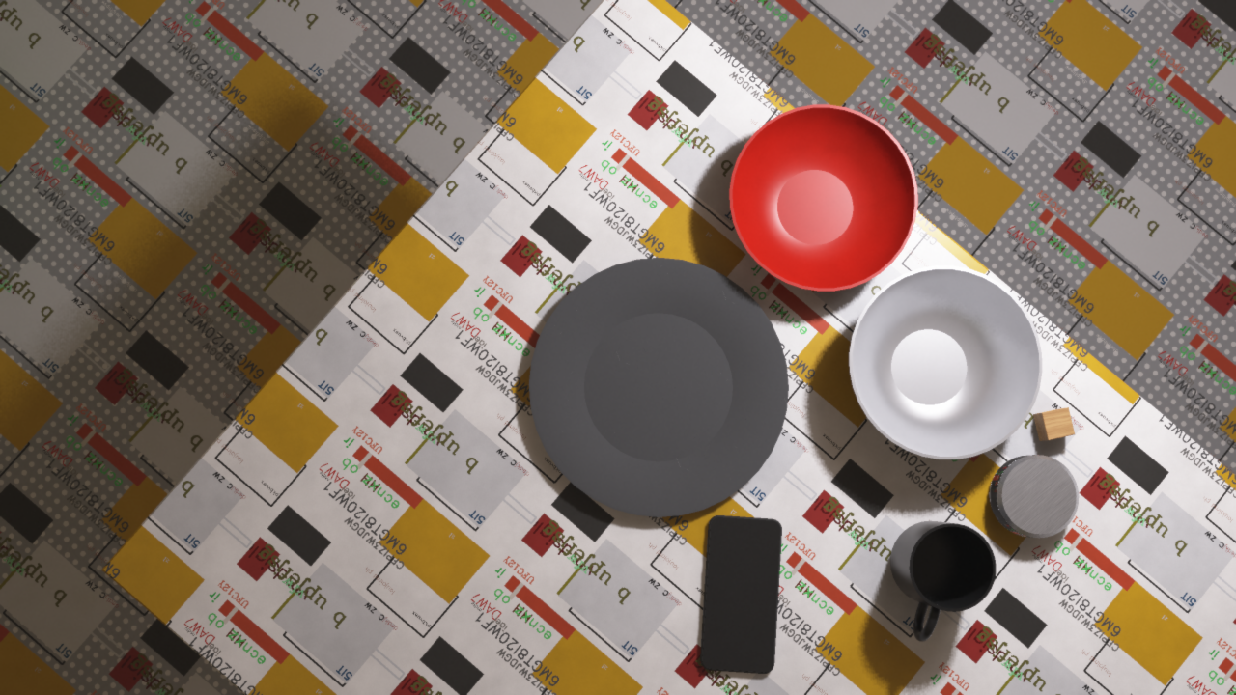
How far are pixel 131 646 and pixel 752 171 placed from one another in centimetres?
126.0

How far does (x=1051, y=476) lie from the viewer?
145.2 cm

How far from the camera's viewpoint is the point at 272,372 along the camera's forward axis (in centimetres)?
217.6

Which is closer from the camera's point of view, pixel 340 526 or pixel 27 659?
pixel 340 526

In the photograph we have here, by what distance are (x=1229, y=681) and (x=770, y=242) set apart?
0.66 metres

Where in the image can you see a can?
[1034, 496]

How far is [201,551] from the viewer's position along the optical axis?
1455mm

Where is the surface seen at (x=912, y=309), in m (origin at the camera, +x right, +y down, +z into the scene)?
(0.309, -0.040, 1.484)

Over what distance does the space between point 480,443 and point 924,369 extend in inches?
18.60

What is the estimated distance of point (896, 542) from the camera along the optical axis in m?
1.47

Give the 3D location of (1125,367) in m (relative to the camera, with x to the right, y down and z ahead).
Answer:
(0.793, 0.031, 2.214)

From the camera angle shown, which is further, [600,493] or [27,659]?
[27,659]

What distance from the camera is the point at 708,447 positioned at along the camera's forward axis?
1.48 meters

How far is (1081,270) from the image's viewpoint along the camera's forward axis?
2227 mm

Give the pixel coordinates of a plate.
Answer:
(659, 387)

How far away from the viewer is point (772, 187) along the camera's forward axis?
1502mm

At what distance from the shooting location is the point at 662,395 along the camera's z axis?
1.48 metres

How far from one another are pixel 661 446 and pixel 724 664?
23.2 cm
